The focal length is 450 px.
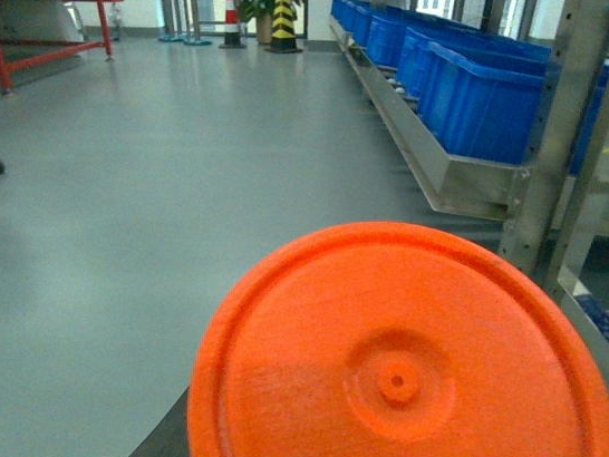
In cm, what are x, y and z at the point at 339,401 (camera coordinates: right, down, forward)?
(0.5, 2.8, 7.0)

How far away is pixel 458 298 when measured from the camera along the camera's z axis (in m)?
0.070

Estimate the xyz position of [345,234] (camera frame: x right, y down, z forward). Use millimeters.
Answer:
(6, 1, 71)

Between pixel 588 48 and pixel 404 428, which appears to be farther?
pixel 588 48

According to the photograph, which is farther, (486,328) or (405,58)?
(405,58)

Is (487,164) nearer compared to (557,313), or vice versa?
(557,313)

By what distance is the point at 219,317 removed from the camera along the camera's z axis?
72 millimetres

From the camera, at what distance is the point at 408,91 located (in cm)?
132.7

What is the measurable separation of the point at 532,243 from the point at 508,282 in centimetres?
83.8

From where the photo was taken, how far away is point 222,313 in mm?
72

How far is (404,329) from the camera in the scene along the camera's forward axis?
0.071 meters

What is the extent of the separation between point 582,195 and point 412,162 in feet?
1.281

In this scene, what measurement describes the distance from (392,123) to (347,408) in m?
1.275

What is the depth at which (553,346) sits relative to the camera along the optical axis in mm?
67

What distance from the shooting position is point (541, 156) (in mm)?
731

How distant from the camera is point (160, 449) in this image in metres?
0.075

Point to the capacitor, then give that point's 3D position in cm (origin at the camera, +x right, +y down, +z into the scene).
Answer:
(402, 379), at (1.5, 2.4, 7.0)

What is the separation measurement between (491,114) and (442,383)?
0.821 meters
